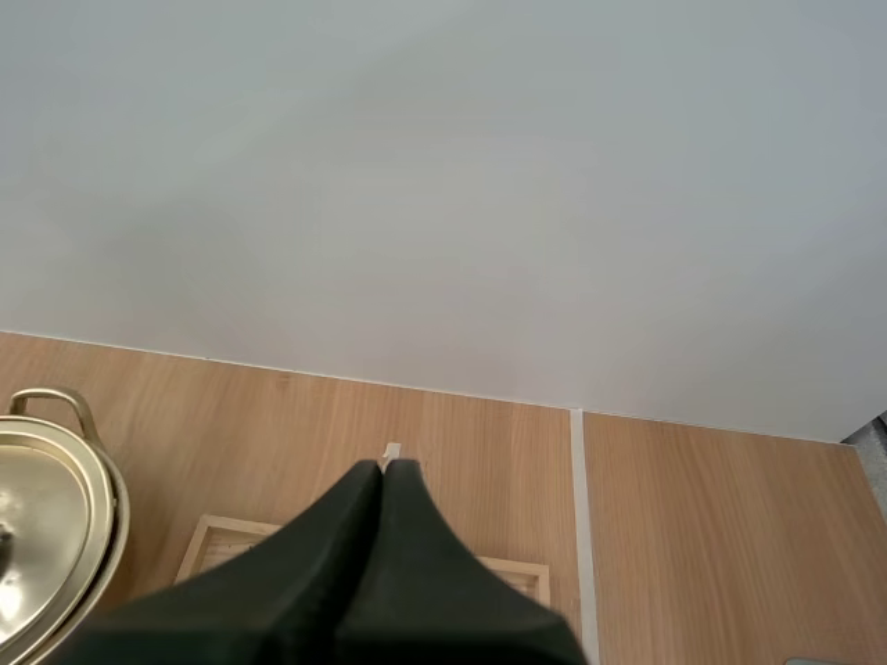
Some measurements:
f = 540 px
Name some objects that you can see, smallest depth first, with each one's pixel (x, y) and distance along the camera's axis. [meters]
- gold metal pot: [65, 511], 0.340 m
- wooden tray: [215, 541], 0.396 m

